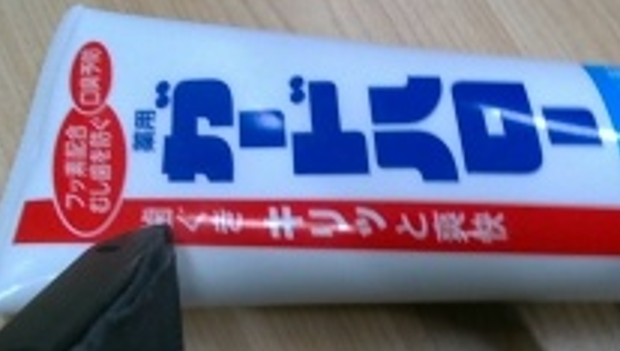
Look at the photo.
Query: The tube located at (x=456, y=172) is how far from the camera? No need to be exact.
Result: 9 cm from the camera.
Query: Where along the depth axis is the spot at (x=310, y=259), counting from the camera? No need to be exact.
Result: 9 cm, roughly.
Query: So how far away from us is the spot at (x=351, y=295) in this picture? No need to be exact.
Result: 11 cm or so.
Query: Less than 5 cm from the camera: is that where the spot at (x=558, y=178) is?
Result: no
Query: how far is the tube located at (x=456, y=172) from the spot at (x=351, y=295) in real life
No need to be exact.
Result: They're about 3 cm apart.
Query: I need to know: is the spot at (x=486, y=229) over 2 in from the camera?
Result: yes
